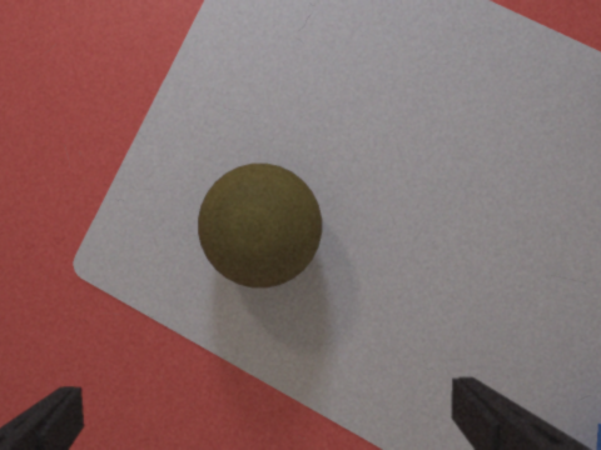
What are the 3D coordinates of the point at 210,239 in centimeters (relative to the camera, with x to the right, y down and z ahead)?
(-4.4, 0.7, 25.2)

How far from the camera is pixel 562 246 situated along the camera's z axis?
0.30 m

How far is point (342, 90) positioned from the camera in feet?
1.01

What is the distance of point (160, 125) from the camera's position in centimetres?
31.2

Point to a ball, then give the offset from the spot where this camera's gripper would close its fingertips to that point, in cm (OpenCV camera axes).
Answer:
(259,225), offset (-1.0, -4.9, 10.0)

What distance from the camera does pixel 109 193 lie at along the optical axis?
0.31 metres

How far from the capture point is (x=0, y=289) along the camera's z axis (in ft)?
1.04

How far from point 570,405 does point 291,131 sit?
8.76 inches

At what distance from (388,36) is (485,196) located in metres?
0.11

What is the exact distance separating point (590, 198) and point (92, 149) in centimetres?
29.4

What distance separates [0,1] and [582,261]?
1.265ft

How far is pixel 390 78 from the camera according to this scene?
0.31 meters

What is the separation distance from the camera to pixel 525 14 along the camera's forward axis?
0.996ft

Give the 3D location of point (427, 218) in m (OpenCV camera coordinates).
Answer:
(0.073, -0.004, 0.305)

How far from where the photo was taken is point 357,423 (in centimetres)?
30.8
